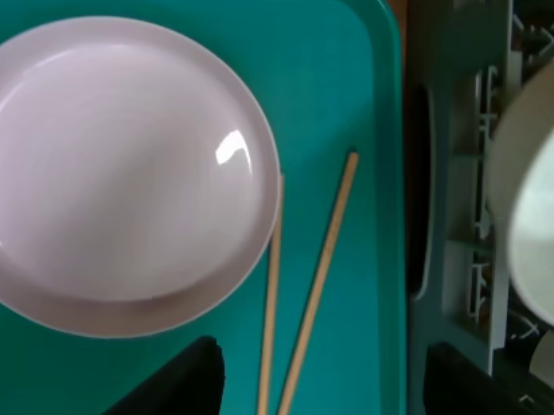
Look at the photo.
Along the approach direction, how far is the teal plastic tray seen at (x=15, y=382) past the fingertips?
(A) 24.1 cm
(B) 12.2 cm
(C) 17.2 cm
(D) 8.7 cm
(B)

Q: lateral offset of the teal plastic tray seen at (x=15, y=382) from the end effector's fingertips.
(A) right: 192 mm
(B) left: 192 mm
(B)

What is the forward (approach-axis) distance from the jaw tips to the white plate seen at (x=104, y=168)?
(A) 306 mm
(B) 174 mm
(B)

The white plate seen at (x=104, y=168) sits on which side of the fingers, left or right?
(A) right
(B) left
(B)

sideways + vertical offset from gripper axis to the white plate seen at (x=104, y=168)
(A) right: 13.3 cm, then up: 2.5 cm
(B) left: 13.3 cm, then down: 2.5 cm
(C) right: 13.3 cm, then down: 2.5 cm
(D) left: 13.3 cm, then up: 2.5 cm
(B)

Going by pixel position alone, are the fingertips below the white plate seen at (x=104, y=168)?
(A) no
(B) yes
(B)

